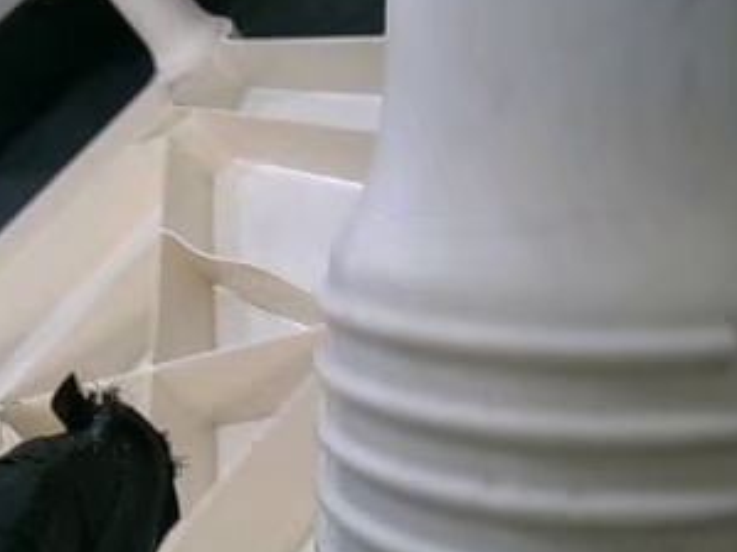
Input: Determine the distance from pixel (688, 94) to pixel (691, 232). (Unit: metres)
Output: 0.009
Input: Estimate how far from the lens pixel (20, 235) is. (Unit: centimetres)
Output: 53.5
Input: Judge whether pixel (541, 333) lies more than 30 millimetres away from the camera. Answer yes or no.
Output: yes
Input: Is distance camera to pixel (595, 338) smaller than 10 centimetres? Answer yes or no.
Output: yes
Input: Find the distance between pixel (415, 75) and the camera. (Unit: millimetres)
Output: 71
